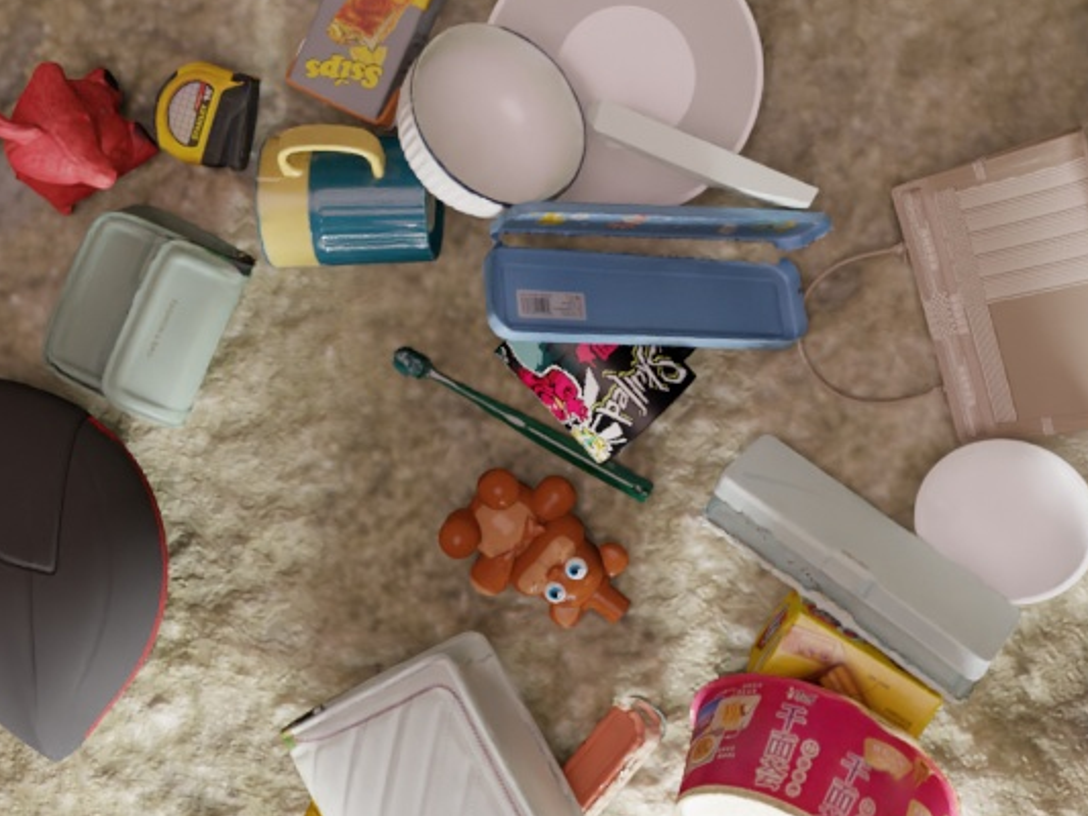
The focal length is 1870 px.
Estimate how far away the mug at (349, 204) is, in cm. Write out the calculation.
Edge pixels: (256, 206), (442, 206)
Real size: about 11.5 cm
Size in pixels = 442 - 256 = 186 px
Depth = focal length * real size / size in pixels = 1870 * 11.5 / 186 = 115.6 cm
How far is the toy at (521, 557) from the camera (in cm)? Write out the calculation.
Edge pixels: (439, 547), (625, 548)
Real size: about 11.9 cm
Size in pixels = sqrt((625 - 439)^2 + (548 - 547)^2) = 186 px
Depth = focal length * real size / size in pixels = 1870 * 11.9 / 186 = 119.6 cm
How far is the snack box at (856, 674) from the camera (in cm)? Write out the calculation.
Edge pixels: (765, 625), (921, 735)
Real size: about 11.9 cm
Size in pixels = sqrt((921 - 765)^2 + (735 - 625)^2) = 191 px
Depth = focal length * real size / size in pixels = 1870 * 11.9 / 191 = 116.5 cm
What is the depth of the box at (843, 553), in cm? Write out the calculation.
Edge pixels: (726, 468), (994, 659)
Real size: about 20.2 cm
Size in pixels = sqrt((994 - 726)^2 + (659 - 468)^2) = 329 px
Depth = focal length * real size / size in pixels = 1870 * 20.2 / 329 = 114.8 cm
